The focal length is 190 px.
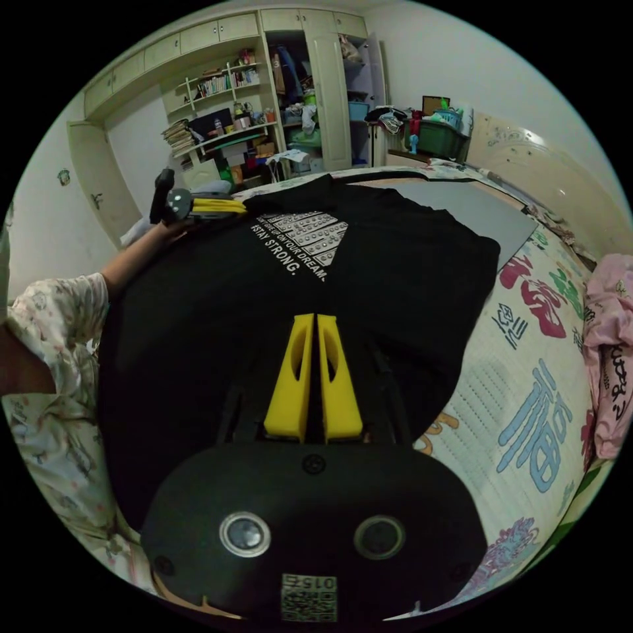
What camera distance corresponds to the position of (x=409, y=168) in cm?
93.8

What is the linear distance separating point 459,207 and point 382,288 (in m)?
0.582

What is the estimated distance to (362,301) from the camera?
244 mm

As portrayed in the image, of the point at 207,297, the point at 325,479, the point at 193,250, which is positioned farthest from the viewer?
the point at 193,250

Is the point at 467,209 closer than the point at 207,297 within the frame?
No

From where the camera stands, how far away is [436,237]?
328 mm

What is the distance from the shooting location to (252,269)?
1.047ft

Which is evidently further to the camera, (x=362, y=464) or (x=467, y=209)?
(x=467, y=209)

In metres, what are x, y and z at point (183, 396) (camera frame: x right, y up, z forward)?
(-0.174, -0.096, 0.192)

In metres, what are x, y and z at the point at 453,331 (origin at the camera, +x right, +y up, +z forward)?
(0.174, -0.013, 0.202)

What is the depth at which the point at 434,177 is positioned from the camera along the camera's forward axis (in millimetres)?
778

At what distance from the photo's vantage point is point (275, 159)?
5.600 feet

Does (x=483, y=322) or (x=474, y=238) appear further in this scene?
(x=474, y=238)

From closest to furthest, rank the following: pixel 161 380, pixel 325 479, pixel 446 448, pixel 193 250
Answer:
pixel 325 479 < pixel 446 448 < pixel 161 380 < pixel 193 250

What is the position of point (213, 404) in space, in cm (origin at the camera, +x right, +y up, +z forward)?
(-12.3, -9.7, 18.7)

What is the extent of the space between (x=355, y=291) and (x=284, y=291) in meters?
0.105

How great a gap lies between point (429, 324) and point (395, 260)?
132mm

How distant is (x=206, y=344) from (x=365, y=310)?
0.225 meters

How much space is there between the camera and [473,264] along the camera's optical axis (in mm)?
262

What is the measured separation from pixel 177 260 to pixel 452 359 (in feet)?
1.906

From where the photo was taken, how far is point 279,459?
1.79 inches

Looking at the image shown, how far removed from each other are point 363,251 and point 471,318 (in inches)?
8.09

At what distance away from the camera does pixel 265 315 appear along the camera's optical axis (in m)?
0.255
